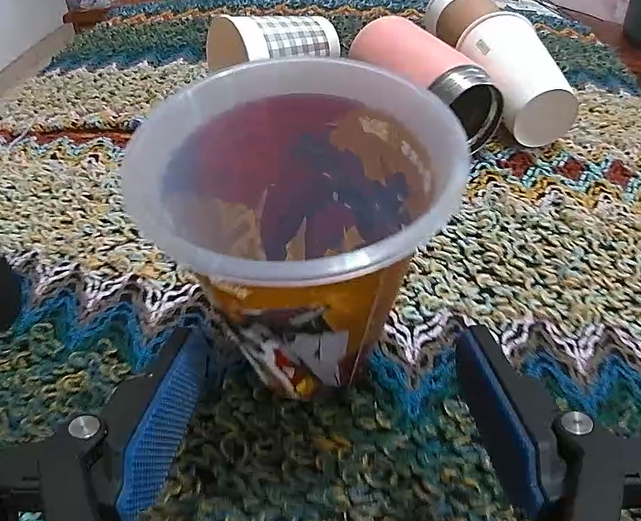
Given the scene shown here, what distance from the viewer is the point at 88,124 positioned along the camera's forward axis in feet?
1.066

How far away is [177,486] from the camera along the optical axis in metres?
0.157

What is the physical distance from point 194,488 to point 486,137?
258mm

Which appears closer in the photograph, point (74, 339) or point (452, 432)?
point (452, 432)

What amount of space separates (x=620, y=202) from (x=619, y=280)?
0.068 m

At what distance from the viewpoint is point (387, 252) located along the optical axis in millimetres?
88

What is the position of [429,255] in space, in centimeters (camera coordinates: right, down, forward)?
(5.6, -0.2, 22.8)

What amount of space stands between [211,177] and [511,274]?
0.154m

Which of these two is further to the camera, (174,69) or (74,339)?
(174,69)

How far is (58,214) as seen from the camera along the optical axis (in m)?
0.260

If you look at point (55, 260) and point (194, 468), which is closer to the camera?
point (194, 468)

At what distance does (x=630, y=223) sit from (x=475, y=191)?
4.12 inches

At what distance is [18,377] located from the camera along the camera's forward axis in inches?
7.32

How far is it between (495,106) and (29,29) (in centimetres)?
277.9

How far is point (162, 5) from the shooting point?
519mm

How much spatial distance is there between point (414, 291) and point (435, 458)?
81mm

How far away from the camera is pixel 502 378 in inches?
3.59

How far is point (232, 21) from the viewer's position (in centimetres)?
26.7

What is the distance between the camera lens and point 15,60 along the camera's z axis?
1932mm

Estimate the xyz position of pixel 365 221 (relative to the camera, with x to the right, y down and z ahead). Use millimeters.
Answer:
(17, -15, 170)

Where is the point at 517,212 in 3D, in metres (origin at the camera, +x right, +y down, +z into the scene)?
(0.113, -0.026, 0.240)

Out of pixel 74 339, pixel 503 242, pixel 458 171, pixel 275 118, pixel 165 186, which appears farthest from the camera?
pixel 503 242

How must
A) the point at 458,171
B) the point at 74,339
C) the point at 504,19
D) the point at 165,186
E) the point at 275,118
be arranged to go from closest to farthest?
the point at 458,171 < the point at 165,186 < the point at 275,118 < the point at 74,339 < the point at 504,19
